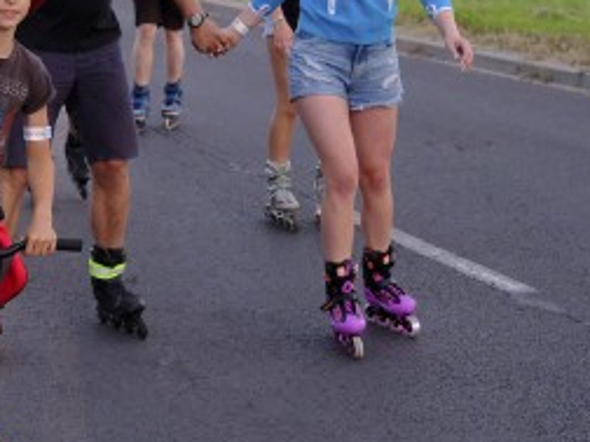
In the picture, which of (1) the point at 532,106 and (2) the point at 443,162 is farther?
(1) the point at 532,106

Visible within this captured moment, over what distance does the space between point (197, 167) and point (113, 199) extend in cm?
413

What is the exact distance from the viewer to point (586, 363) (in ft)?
21.3

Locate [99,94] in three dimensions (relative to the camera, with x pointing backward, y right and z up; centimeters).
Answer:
(-670, -69, 45)

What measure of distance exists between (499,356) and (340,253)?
2.11 feet

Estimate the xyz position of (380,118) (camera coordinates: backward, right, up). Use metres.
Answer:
(-6.76, 0.30, 0.36)

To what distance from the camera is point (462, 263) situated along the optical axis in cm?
818

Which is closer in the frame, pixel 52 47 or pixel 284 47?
pixel 52 47

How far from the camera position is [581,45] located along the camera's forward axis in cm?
1701

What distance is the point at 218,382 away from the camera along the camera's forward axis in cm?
621

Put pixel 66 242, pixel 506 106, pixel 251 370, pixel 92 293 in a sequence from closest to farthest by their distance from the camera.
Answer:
pixel 66 242
pixel 251 370
pixel 92 293
pixel 506 106

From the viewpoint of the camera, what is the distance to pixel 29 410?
19.3ft

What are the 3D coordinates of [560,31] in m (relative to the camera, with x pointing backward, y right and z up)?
(-18.30, 2.53, 1.81)

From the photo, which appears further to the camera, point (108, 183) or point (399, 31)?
point (399, 31)

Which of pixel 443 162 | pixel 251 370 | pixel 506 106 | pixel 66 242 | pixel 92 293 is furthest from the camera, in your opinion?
pixel 506 106

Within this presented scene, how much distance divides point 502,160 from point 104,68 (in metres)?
4.92

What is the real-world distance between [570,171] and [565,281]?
308 cm

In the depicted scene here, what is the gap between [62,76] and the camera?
6612 millimetres

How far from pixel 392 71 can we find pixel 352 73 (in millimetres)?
149

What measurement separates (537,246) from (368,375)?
2.41 meters

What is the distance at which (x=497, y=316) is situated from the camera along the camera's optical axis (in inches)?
282

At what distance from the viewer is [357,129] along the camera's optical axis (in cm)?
680

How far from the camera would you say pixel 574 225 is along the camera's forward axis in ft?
29.8
